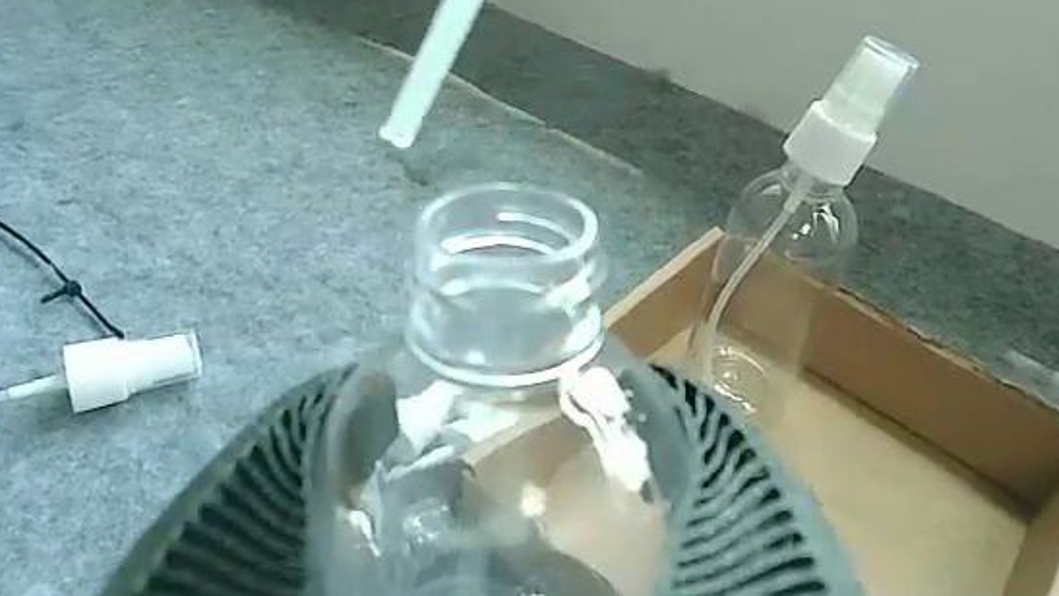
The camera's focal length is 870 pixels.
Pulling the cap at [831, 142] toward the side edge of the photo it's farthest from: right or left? left
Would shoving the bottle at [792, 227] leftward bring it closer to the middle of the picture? yes
